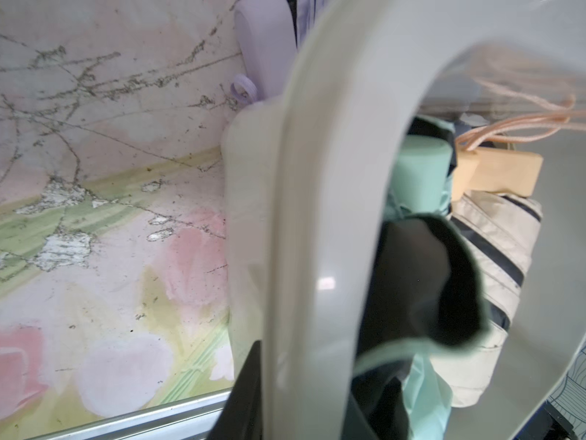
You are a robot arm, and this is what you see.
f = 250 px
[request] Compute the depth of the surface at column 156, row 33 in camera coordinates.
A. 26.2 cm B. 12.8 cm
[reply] B
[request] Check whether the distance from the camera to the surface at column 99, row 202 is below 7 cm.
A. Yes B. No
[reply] B
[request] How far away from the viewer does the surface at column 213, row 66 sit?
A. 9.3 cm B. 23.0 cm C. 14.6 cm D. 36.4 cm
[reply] C
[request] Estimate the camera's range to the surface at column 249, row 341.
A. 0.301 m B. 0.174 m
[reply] B
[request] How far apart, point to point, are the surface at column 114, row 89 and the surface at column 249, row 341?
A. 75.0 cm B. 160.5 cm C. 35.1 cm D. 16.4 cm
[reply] D
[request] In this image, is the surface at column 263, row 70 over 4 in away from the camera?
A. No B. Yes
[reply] B
